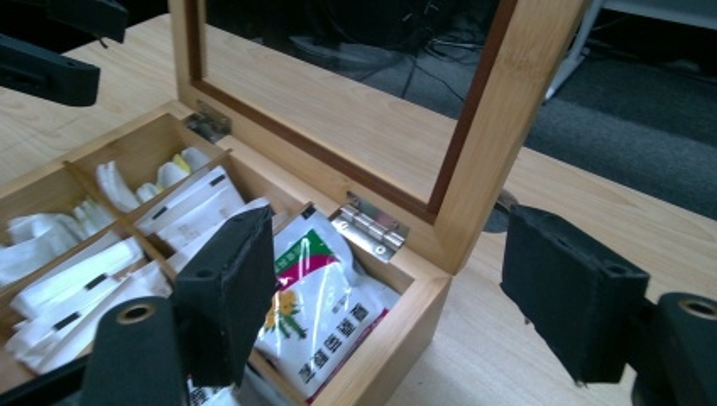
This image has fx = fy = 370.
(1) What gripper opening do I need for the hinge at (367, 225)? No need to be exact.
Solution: Maybe 2cm.
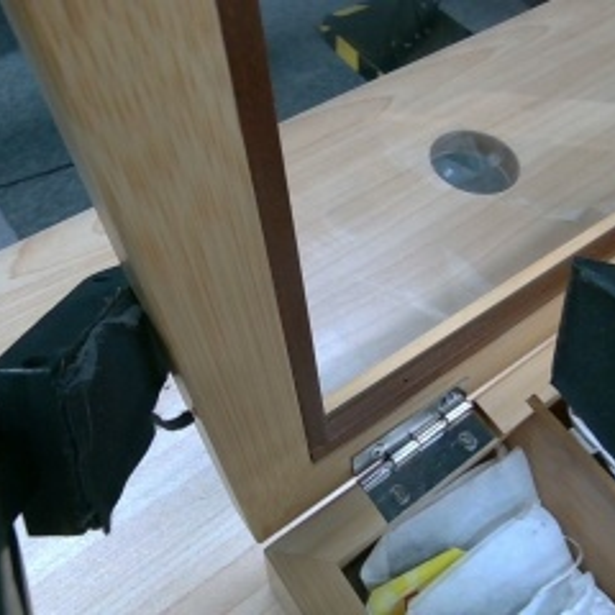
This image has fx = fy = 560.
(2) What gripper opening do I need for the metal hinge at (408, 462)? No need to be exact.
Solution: Maybe 2cm.
